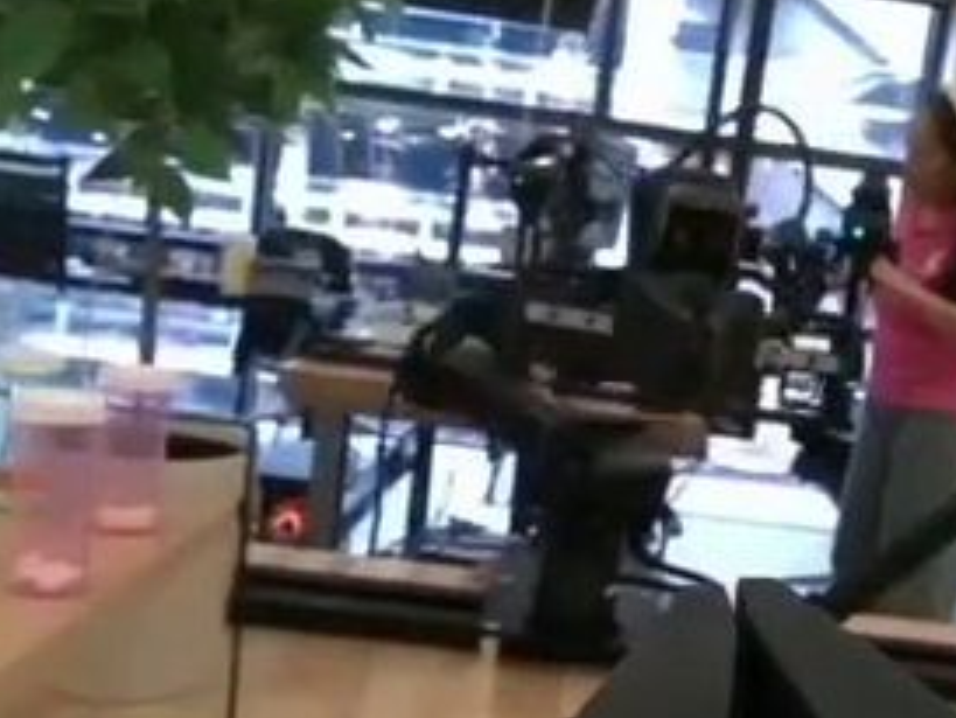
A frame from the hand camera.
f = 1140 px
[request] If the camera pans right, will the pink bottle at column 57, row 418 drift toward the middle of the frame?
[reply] no
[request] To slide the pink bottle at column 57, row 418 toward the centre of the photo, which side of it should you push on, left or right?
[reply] left
